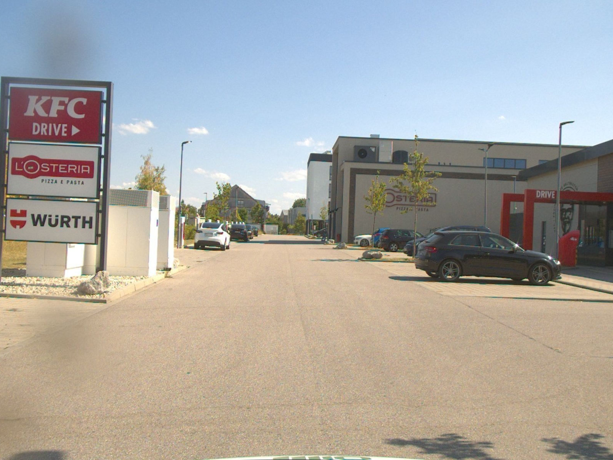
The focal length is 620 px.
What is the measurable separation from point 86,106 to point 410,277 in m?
10.2

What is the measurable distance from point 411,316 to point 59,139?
8.33 m

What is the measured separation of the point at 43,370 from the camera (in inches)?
253

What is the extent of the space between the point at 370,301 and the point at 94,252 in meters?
7.98

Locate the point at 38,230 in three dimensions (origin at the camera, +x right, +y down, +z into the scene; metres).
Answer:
(-5.85, 0.01, 13.34)

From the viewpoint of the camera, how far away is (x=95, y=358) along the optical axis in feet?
23.0

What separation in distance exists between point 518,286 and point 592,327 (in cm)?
714

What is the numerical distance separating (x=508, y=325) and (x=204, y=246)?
32955 mm

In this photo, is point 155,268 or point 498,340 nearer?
point 498,340

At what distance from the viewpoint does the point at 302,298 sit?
515 inches

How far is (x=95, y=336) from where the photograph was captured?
27.7ft

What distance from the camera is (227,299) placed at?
1285 cm

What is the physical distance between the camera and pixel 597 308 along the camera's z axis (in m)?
12.6

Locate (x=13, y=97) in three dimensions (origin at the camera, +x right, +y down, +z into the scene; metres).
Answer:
(-6.39, -2.74, 13.28)

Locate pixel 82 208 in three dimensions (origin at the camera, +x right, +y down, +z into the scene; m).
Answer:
(-4.89, -0.45, 13.37)

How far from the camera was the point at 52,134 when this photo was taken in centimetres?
1336

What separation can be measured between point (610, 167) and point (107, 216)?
88.6 ft

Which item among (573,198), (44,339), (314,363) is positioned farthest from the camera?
(573,198)

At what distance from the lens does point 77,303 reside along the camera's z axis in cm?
1180

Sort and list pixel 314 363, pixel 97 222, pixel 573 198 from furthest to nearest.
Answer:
1. pixel 573 198
2. pixel 97 222
3. pixel 314 363

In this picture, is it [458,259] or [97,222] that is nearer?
[97,222]

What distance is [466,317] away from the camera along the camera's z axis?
35.0ft

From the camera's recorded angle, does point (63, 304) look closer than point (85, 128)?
Yes
